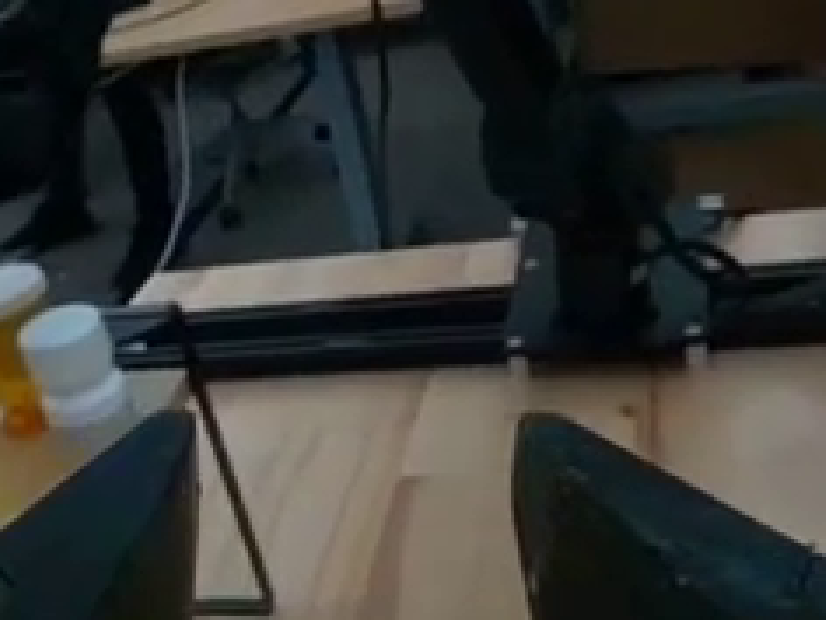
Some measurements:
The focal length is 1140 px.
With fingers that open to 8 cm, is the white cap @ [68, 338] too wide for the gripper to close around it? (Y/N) N
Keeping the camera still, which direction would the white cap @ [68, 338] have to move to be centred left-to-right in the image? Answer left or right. Right
